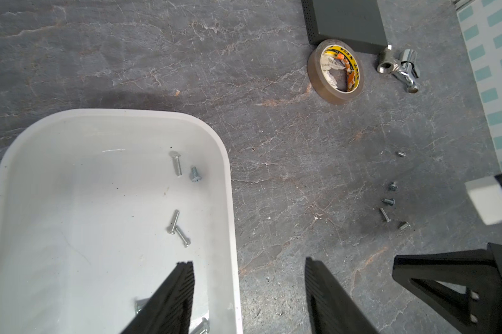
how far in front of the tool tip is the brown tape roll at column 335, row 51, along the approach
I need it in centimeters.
32.8 centimeters
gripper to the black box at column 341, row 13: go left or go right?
right
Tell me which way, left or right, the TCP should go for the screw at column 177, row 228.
left
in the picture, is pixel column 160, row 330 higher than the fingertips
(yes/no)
no
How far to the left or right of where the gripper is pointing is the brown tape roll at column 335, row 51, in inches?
right 5.9 inches
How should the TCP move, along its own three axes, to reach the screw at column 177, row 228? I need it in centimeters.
left 7.4 centimeters; down 7.9 centimeters; forward 10.7 centimeters
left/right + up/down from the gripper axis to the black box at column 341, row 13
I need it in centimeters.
right 16.2 centimeters; up 12.9 centimeters
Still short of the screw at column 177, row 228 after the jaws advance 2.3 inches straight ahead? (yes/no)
yes
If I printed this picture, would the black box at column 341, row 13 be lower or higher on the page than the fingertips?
higher
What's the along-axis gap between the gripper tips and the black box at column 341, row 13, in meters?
0.361 meters
